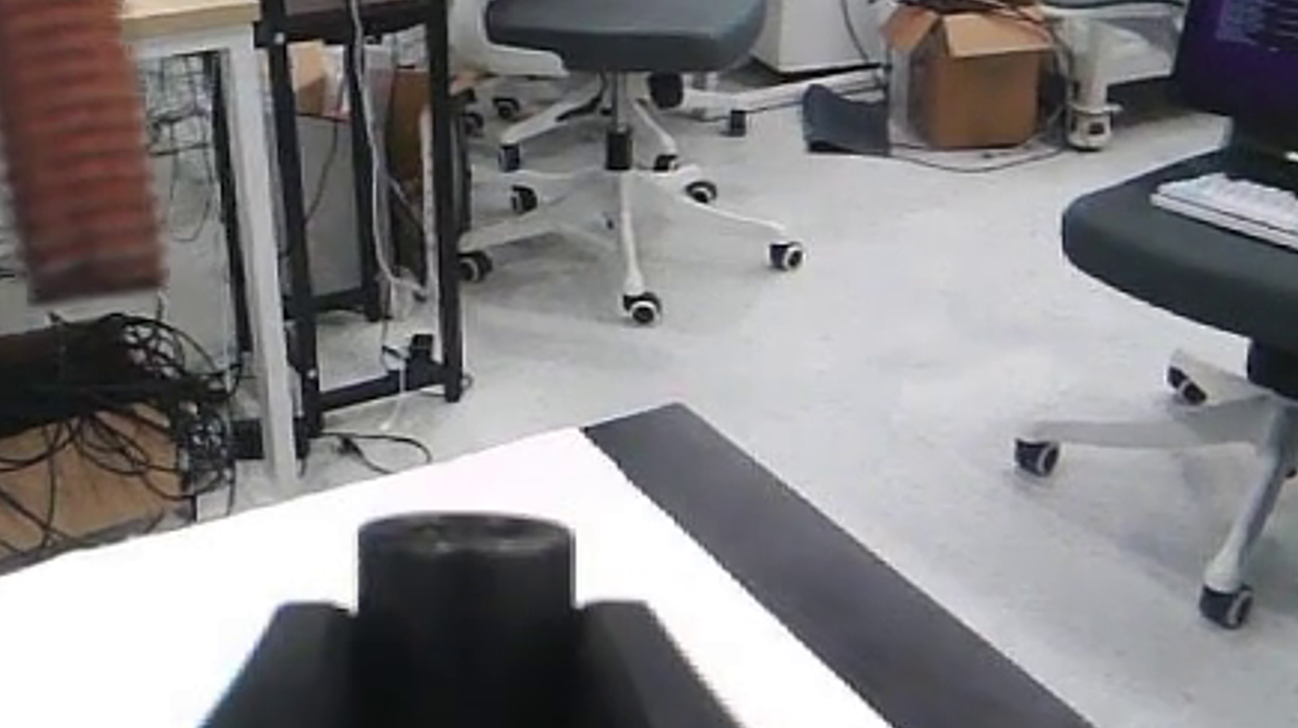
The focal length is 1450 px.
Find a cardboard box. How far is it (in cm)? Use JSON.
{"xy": [977, 64], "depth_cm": 324.9}
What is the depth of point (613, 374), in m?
2.42
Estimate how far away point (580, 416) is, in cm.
228.7
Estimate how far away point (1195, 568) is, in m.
1.91
